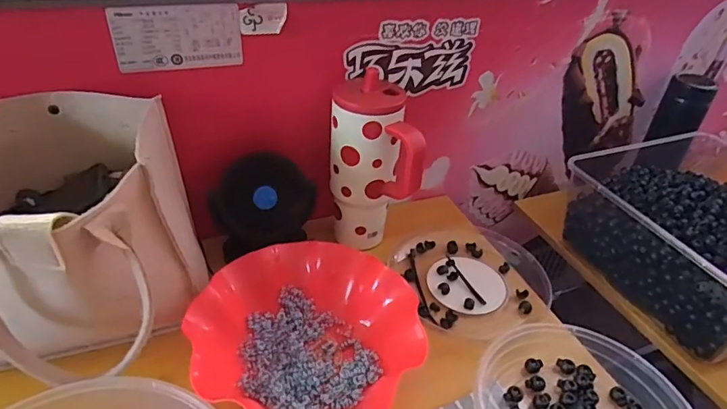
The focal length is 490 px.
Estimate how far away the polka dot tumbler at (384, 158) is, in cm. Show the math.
Edges: (370, 67), (370, 249)
True size ≈ 22.6 cm
Size in the image = 249 - 67 = 182 px
Distance = focal length × true size / size in the image = 490 × 22.6 / 182 = 60.8 cm
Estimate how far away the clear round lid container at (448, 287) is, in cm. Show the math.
Edges: (388, 262), (558, 321)
True size ≈ 23.2 cm
Size in the image = √((558 - 388)² + (321 - 262)²) = 180 px
Distance = focal length × true size / size in the image = 490 × 23.2 / 180 = 63.2 cm
